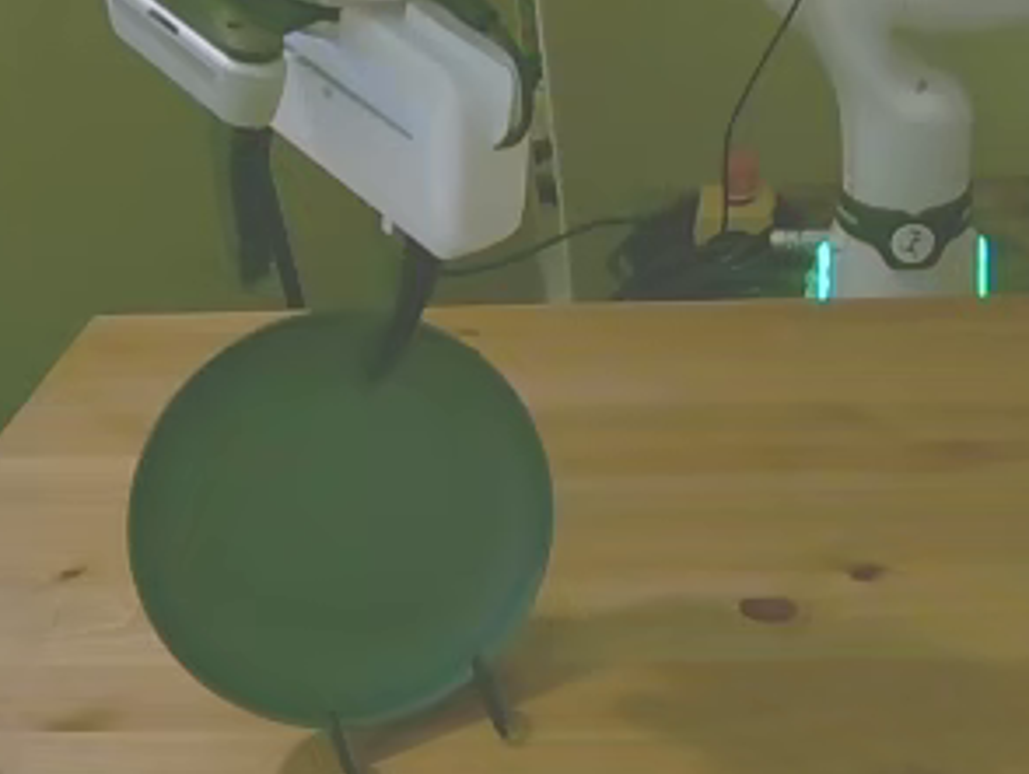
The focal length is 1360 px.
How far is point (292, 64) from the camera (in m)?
0.52
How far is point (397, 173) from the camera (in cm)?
50.1
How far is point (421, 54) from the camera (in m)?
0.47
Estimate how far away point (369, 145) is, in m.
0.51
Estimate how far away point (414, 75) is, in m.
0.47
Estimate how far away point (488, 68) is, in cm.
46.8
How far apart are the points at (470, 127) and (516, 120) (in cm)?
1.6
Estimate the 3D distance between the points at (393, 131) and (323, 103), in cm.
4.1
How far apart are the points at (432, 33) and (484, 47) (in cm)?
2.3
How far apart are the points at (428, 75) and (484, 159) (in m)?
0.04
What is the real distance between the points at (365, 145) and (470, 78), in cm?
6.2
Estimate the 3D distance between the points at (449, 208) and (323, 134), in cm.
7.3
